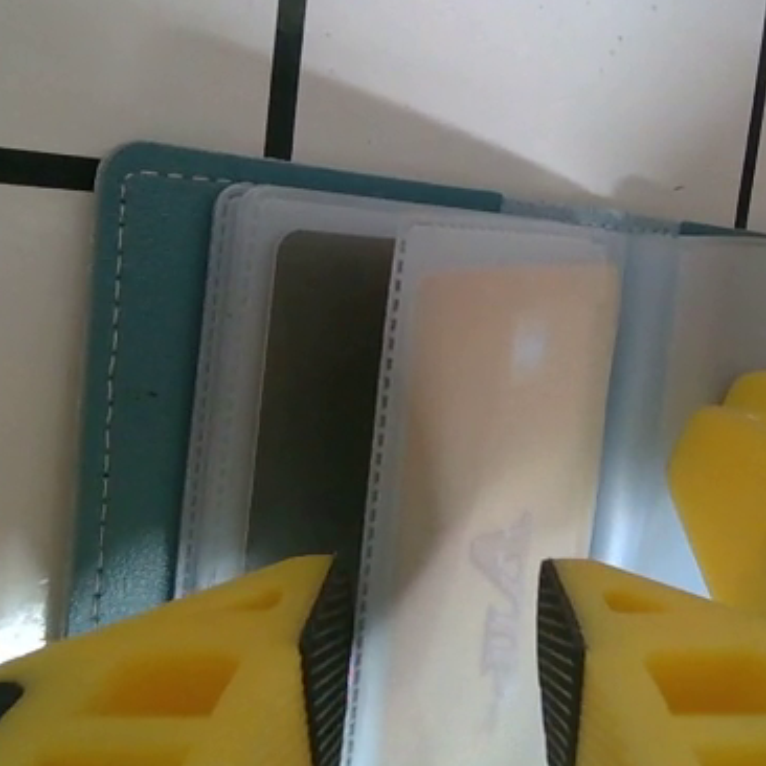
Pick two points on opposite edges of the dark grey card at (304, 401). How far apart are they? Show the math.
Physical size ~ 1.5 cm
Edge pixels: (262, 397), (372, 409)
Apparent size = sqrt((372 - 262)**2 + (409 - 397)**2) = 111 px
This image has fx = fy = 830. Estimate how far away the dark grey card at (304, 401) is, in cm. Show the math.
Depth = focal length * physical size / apparent size = 830 * 1.5 / 111 = 11.2 cm
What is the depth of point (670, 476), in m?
0.142
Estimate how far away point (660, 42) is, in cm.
14.5
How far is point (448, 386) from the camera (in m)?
0.110
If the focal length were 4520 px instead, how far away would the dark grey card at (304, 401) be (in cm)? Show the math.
Depth = focal length * physical size / apparent size = 4520 * 1.5 / 111 = 61.1 cm
